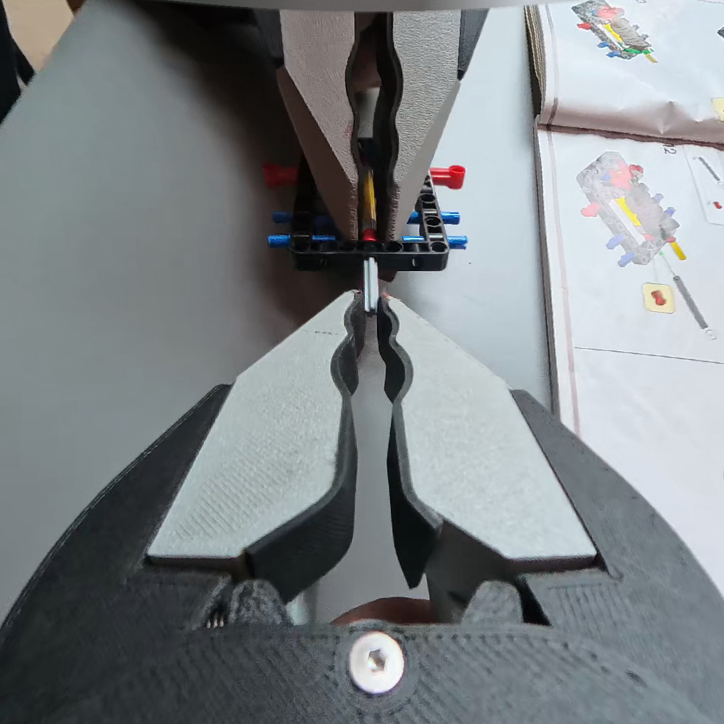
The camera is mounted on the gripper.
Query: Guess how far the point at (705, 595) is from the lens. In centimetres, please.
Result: 6.0 centimetres
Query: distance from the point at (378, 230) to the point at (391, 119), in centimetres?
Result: 3.7 centimetres
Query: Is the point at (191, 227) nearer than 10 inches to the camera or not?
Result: yep
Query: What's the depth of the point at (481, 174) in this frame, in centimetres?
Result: 23.3 centimetres
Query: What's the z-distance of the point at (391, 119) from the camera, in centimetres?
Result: 15.3 centimetres
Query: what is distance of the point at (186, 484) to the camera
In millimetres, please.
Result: 76 millimetres
